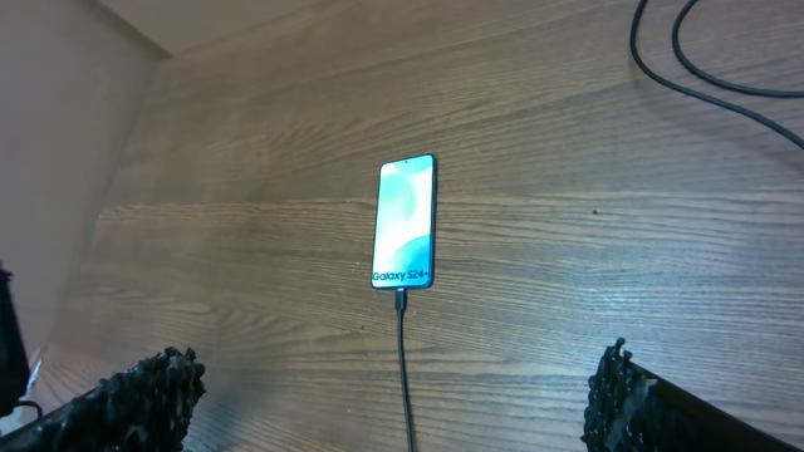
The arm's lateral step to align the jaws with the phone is 0.3 inches right.
